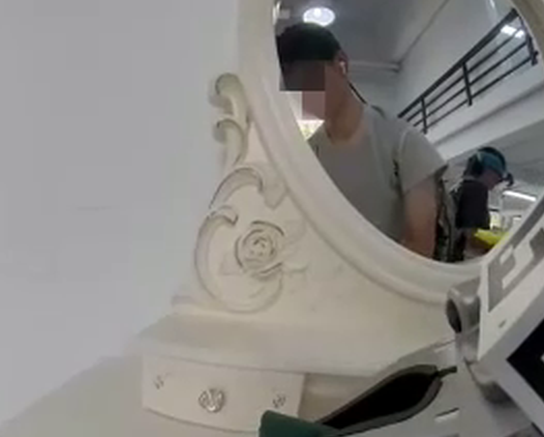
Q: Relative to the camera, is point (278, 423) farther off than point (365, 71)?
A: No.
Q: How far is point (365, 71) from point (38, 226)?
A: 63 cm.
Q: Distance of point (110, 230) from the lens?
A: 50 cm.
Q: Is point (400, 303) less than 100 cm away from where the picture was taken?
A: Yes.
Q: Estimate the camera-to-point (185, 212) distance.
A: 49 cm.
